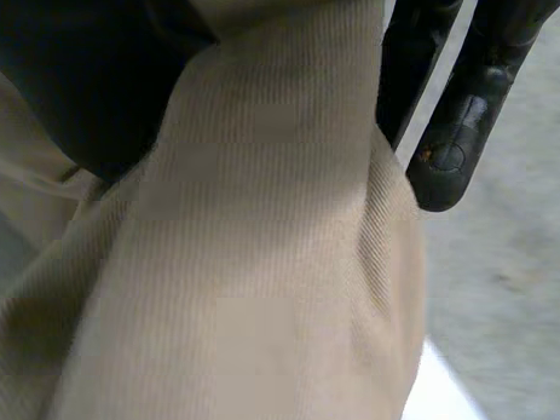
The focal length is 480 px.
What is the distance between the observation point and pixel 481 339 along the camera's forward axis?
54.0 cm

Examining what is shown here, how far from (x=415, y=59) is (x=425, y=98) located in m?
0.450

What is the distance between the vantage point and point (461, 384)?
55.1 centimetres

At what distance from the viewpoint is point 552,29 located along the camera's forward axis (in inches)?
19.35

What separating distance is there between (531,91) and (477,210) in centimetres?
14.0

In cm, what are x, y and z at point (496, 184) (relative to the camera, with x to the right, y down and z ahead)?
(24.1, -2.8, 52.3)

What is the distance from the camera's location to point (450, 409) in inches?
18.05

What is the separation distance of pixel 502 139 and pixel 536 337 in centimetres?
22.0

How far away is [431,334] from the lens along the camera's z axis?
0.560 metres

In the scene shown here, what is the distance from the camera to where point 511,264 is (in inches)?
20.59

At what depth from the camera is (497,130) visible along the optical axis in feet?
1.701

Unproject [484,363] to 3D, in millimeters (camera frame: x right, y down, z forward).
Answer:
(233, 175, 540)

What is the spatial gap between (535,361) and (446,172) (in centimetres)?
50.2

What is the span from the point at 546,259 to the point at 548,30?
24.5 centimetres

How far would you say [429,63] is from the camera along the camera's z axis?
12.9 centimetres

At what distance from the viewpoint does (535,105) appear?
0.503m

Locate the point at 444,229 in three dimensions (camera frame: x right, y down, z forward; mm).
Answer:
(190, 22, 547)
